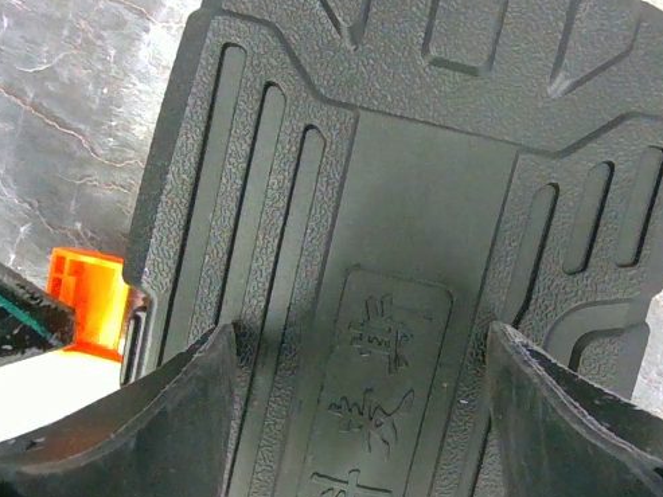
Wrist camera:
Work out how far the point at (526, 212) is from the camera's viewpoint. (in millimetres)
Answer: 145 mm
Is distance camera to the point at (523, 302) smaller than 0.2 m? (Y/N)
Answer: Y
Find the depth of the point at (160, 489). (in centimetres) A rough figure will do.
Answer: 9 cm
